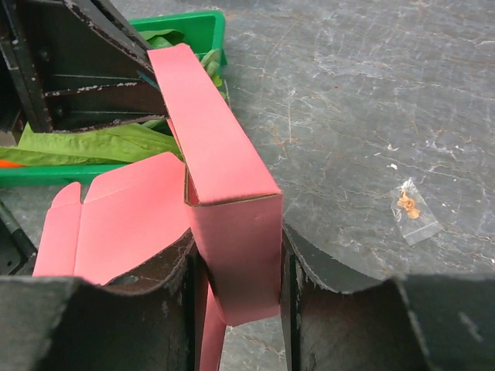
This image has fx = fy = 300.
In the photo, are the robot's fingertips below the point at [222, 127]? yes
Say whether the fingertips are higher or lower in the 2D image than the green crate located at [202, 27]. lower
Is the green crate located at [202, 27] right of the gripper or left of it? left
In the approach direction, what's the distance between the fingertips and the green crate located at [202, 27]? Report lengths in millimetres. 357
